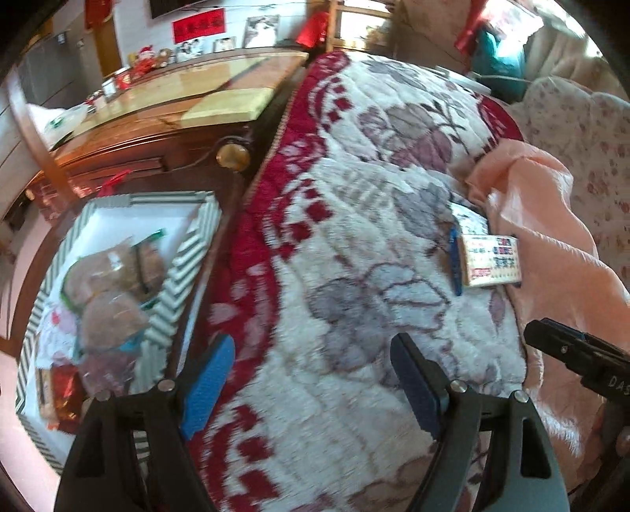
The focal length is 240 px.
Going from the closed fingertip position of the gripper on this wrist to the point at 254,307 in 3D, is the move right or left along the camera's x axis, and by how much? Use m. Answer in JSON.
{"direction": "left", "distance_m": 0.050}

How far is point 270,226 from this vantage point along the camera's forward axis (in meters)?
0.25

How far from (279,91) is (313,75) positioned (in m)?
0.20

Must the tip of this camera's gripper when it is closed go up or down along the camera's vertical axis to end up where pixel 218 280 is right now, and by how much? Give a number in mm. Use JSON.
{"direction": "up", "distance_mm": 26}

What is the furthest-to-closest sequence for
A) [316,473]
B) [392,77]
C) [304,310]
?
[392,77], [304,310], [316,473]

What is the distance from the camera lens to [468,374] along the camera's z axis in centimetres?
16.9

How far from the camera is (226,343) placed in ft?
0.35

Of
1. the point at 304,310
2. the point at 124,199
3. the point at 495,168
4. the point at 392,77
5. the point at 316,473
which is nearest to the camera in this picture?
the point at 316,473

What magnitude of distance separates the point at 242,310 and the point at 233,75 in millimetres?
741

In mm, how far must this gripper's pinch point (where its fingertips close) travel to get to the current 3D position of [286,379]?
69

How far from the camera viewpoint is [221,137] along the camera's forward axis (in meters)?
0.45

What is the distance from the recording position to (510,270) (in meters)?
0.21

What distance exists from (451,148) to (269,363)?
0.43 meters

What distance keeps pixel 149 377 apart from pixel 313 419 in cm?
12.7

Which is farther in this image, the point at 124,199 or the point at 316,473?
the point at 124,199

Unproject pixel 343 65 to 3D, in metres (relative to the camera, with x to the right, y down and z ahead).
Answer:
(0.063, -0.406, 0.345)

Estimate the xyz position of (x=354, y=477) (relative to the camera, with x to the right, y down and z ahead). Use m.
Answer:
(0.033, 0.158, 0.133)

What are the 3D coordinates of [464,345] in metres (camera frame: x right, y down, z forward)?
(0.143, 0.069, 0.185)

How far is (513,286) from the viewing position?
22.8 centimetres

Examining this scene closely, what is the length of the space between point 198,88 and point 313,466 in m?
0.82

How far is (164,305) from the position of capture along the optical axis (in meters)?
0.16

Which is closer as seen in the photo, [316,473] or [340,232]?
[316,473]

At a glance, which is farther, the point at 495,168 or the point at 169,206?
the point at 495,168

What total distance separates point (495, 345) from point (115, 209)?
48.4 cm

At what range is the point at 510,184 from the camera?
0.26 metres

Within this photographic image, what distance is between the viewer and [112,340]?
126 millimetres

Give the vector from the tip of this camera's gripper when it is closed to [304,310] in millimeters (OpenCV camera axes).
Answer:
(-6, -2, 71)
